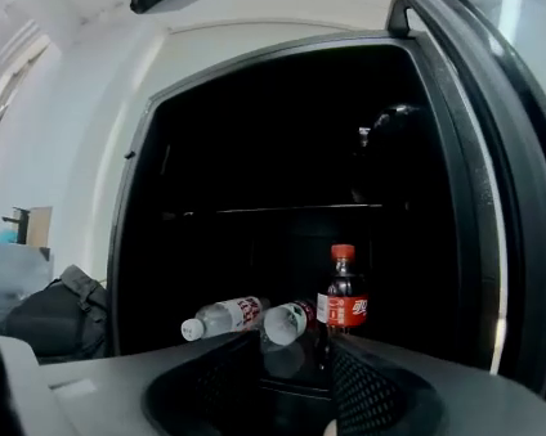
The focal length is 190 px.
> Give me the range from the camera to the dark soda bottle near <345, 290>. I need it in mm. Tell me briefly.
Approximately 192 millimetres.
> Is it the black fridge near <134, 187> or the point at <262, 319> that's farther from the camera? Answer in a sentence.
The point at <262, 319>, it's more distant.
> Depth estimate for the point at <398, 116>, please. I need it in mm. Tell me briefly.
Roughly 157 millimetres.
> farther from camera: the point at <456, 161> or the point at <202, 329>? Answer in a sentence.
The point at <202, 329>, it's more distant.
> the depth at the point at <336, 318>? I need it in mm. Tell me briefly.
Roughly 182 millimetres from the viewpoint.
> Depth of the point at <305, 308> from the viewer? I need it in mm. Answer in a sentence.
It's about 322 millimetres away.
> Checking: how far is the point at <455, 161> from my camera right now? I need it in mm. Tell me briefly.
95 millimetres from the camera.
